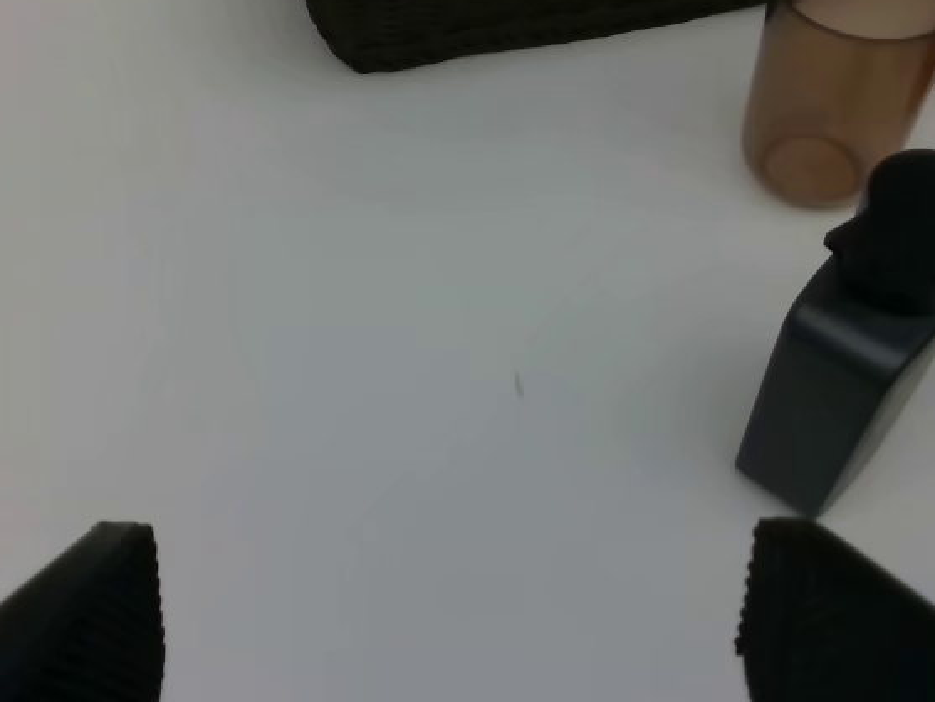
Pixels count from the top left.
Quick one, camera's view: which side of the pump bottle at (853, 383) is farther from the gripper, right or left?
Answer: right
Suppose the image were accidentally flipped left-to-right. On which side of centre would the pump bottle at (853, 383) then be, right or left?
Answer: left
